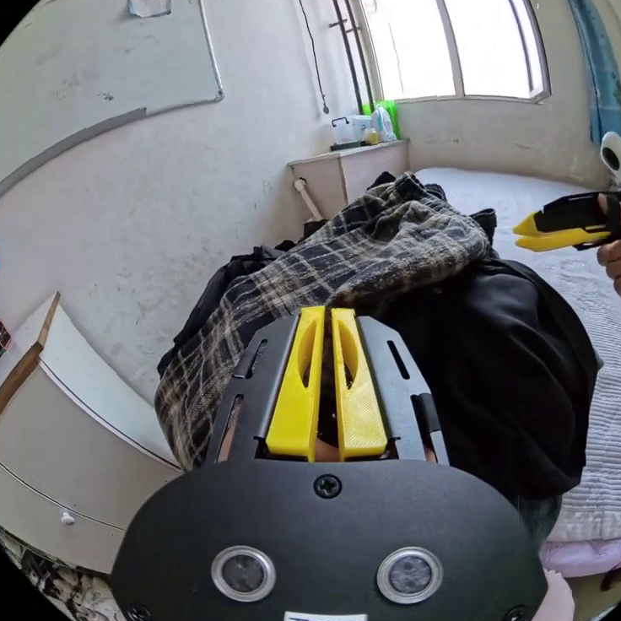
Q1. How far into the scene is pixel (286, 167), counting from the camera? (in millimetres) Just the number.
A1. 1397

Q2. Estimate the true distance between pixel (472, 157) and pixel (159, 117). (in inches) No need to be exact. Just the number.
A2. 88

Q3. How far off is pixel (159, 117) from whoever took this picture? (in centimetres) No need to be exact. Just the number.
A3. 85

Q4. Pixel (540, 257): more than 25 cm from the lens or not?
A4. yes

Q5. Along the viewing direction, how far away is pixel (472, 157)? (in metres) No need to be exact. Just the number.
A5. 1.41

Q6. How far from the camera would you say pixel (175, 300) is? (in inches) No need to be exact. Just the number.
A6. 50

